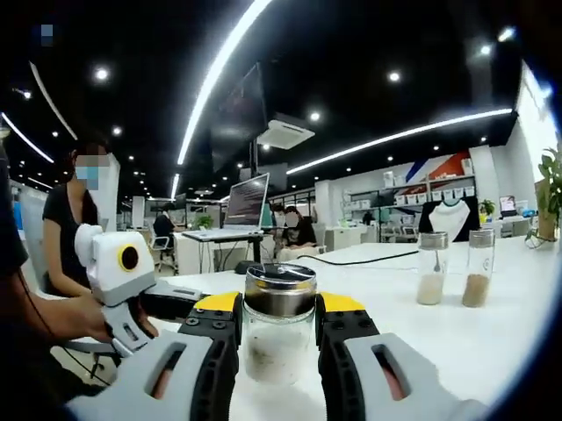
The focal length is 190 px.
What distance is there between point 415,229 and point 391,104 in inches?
104.63

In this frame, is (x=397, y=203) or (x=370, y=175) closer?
(x=397, y=203)

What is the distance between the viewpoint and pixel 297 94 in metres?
2.507

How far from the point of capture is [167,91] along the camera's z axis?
2.034 meters

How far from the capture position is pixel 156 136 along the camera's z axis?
321.4 centimetres

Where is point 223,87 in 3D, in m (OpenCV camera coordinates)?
(-0.826, -1.841, 2.234)

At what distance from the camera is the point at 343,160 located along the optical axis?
201.88 inches

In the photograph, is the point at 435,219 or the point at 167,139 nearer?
the point at 435,219

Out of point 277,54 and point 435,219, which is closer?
point 435,219

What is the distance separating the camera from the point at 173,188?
5525 mm

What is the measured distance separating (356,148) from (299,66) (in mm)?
2379

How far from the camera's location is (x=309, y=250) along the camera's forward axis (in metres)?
2.101

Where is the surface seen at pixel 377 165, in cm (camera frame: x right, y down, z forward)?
(297.8, -137.2, 495.4)

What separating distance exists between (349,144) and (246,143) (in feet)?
13.643

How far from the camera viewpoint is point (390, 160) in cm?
455.1

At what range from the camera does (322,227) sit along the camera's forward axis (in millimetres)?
2473

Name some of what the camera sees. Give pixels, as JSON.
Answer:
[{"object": "seated person", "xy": [61, 230]}, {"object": "clear seasoning bottle", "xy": [279, 329]}]

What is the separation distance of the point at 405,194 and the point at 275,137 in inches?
148.38
